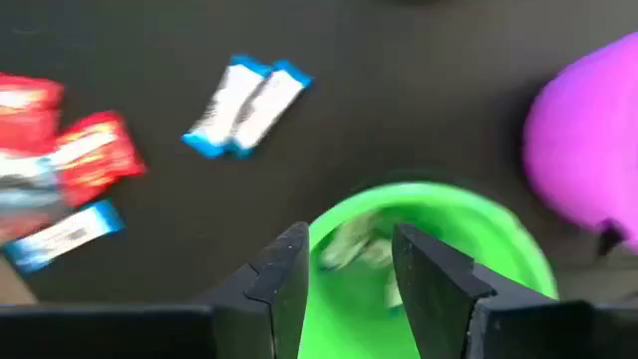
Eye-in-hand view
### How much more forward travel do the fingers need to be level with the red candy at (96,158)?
19.7 centimetres

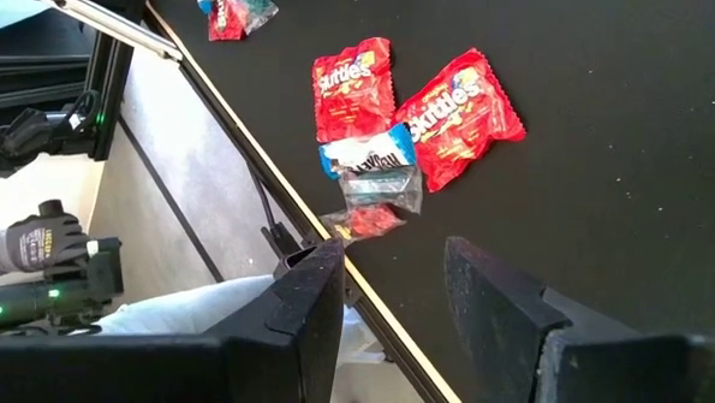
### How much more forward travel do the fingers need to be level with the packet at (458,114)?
16.7 centimetres

